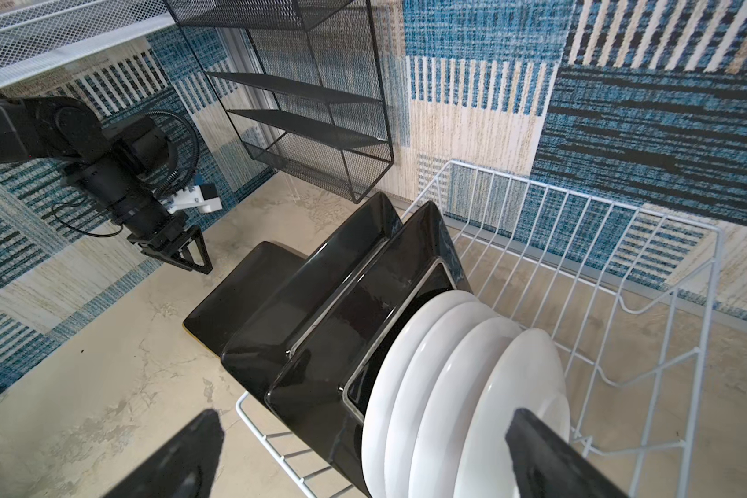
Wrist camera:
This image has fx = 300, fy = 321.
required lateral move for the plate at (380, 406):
Right
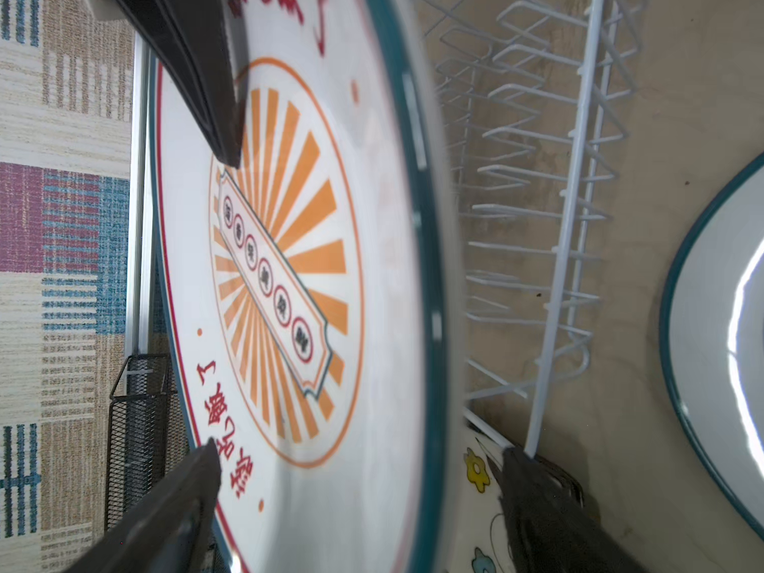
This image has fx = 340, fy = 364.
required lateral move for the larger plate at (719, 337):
Right
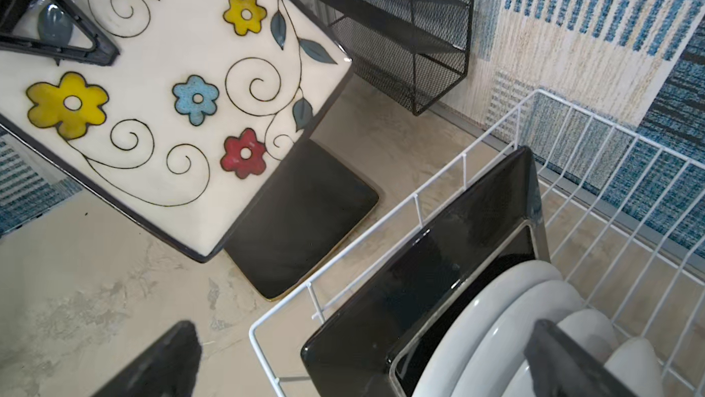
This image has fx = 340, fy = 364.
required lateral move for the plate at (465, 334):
Right
